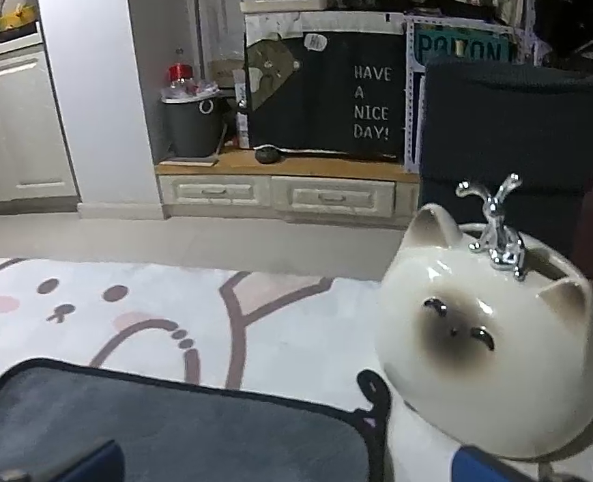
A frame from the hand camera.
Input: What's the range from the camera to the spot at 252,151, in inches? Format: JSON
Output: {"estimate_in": 85.4}
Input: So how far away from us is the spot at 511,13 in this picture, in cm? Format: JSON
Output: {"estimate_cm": 165.1}
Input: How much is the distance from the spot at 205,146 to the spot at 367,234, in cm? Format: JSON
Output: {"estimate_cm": 77.8}
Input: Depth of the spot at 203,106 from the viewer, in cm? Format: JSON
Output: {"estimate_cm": 204.7}
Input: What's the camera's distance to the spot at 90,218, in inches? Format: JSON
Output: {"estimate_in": 91.1}
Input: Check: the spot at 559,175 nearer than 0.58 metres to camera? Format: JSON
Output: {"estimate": false}
